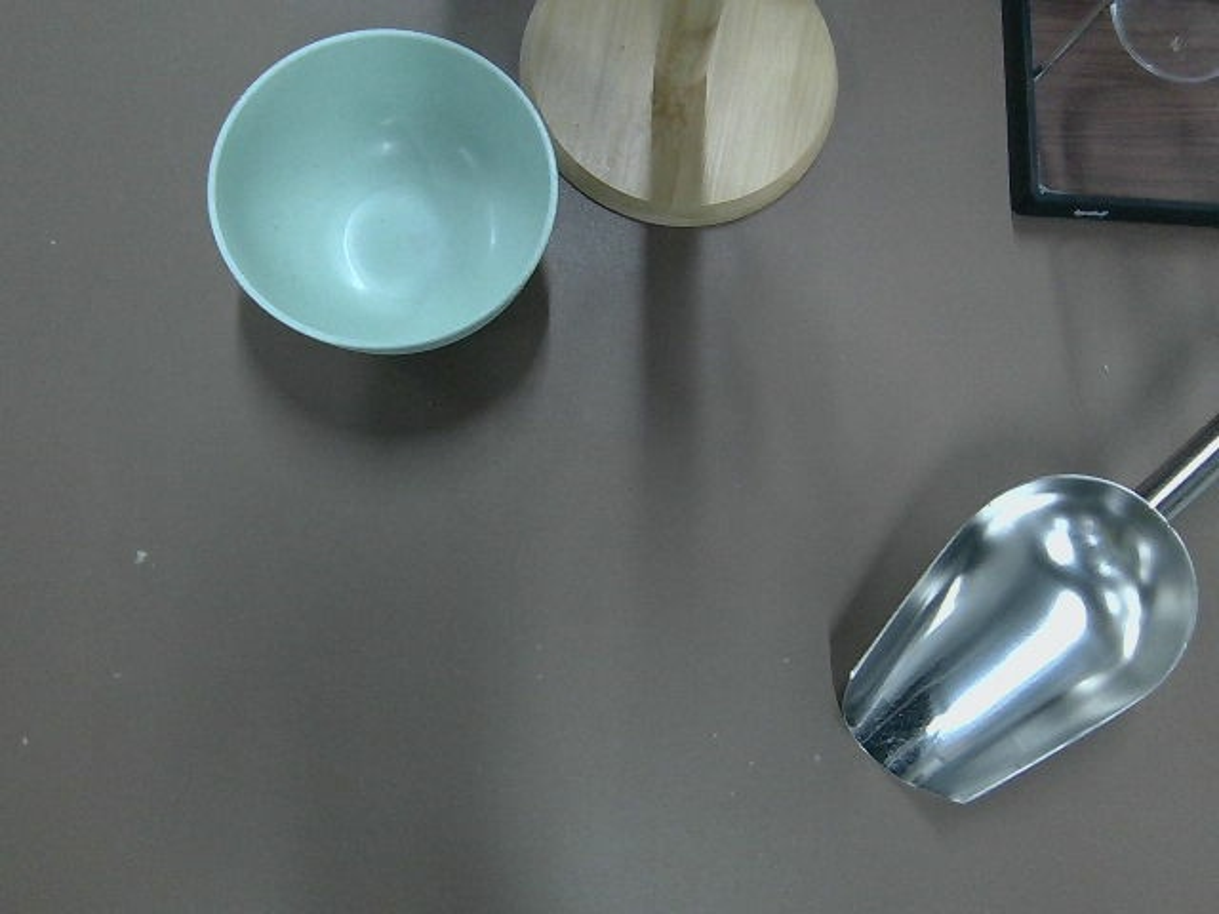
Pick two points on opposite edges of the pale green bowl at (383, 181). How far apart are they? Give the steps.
Physical size ≈ 13.3 cm
Edge pixels: (208, 191), (557, 191)
Apparent size = 557 - 208 = 349 px
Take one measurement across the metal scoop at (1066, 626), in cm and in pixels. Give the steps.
Physical size ≈ 9.7 cm
Edge pixels: (989, 502), (1119, 711)
Apparent size = √((1119 - 989)² + (711 - 502)²) = 246 px
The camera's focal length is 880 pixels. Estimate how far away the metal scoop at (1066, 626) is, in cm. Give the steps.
Depth = focal length · physical size / apparent size = 880 · 9.7 / 246 = 34.7 cm
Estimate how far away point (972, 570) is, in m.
0.362
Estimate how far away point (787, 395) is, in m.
0.398
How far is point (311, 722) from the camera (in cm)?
36.0
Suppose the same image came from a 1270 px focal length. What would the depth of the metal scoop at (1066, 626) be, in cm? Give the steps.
Depth = focal length · physical size / apparent size = 1270 · 9.7 / 246 = 50.1 cm
